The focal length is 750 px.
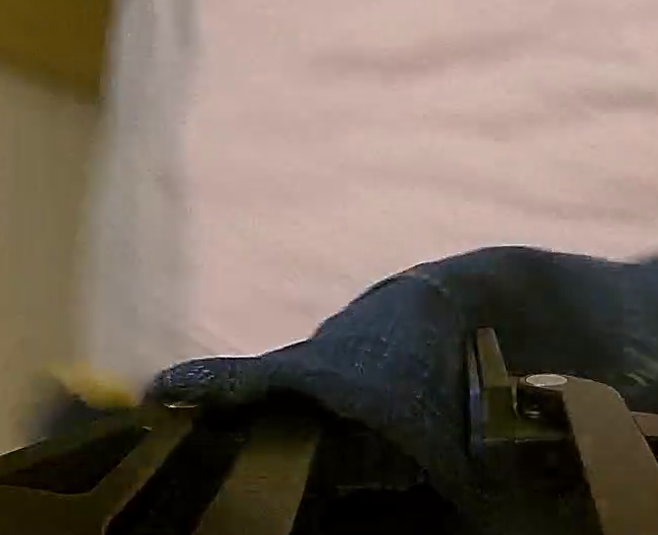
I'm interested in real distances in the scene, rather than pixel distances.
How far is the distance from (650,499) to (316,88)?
29.23 inches

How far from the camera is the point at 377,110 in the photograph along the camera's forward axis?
27.47 inches

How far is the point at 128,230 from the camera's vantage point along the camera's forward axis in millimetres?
1089

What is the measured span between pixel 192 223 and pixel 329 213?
269 millimetres

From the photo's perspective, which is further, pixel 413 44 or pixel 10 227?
pixel 10 227

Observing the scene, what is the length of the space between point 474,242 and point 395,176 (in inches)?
4.49

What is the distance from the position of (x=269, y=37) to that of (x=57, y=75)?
1392 mm

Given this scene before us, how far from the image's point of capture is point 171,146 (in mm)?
1025

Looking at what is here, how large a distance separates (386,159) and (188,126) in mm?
409

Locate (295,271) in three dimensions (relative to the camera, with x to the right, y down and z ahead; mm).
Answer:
(-34, 4, 750)

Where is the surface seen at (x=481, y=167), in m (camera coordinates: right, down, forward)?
(0.121, -0.079, 0.589)

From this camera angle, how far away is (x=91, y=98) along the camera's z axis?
2174 millimetres

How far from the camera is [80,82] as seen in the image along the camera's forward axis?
209.6cm

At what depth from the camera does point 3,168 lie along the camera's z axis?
198.4 cm

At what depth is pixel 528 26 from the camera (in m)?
0.57

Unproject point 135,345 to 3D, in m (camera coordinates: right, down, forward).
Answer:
(-0.263, 0.109, 1.001)

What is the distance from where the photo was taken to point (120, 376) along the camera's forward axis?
3.369ft

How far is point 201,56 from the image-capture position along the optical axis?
1.01 meters

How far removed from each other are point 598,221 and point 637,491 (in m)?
0.46

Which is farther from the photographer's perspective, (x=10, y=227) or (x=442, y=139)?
(x=10, y=227)
